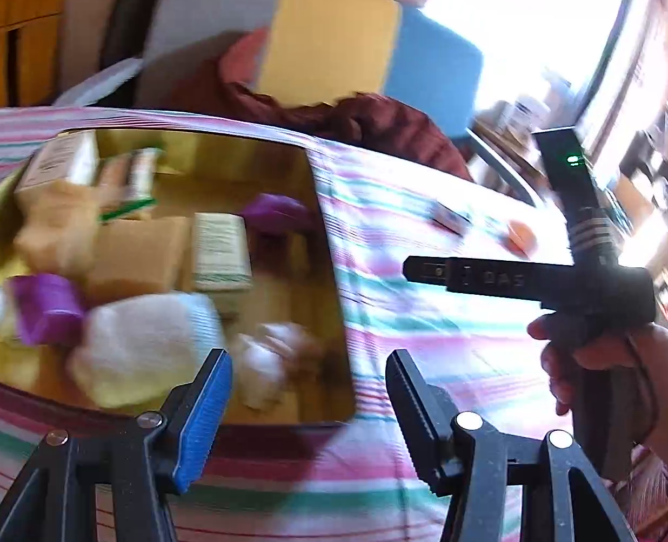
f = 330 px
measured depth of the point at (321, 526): 13.3cm
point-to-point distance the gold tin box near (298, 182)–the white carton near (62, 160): 23.0cm
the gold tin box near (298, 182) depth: 33.0cm
